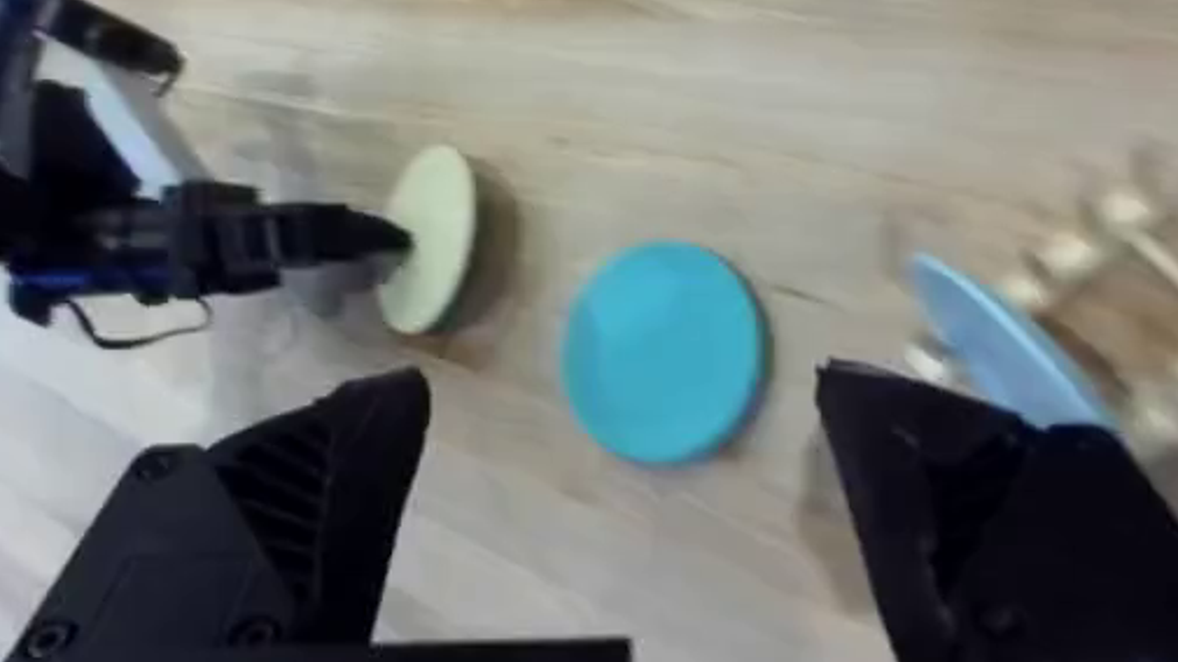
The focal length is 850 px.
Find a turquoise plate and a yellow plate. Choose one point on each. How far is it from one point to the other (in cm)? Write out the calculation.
Turquoise plate: at (665, 350), depth ~ 44.4 cm
Yellow plate: at (432, 238), depth ~ 51.6 cm
Gap in the image plane ~ 15.2 cm
Depth gap = 51.6 - 44.4 = 7.2 cm
Distance = sqrt(gap in the image plane**2 + depth gap**2) = sqrt(15.2**2 + 7.2**2) = 16.8 cm
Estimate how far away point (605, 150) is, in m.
0.491
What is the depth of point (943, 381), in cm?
37.2
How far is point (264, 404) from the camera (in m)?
0.591
